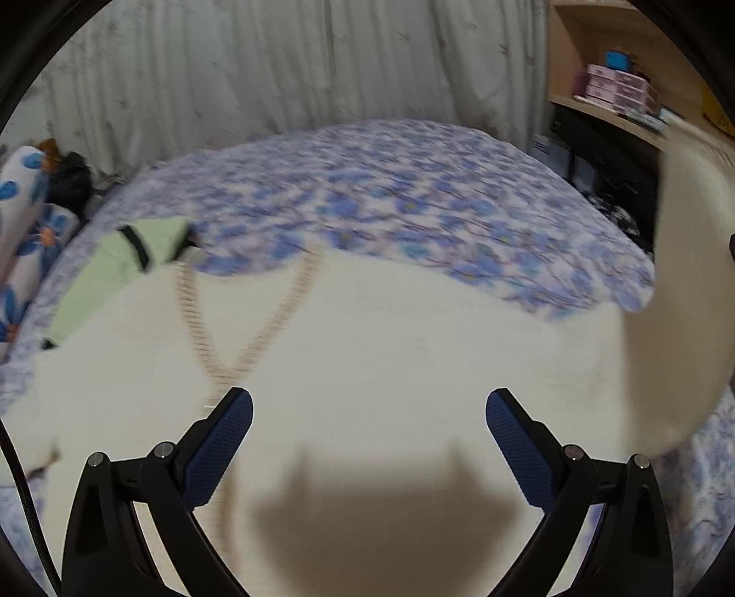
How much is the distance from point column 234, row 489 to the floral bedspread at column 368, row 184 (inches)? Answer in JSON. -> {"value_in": 20.0}
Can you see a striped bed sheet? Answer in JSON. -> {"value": false}
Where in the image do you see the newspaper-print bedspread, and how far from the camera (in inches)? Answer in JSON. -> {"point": null, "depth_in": null}
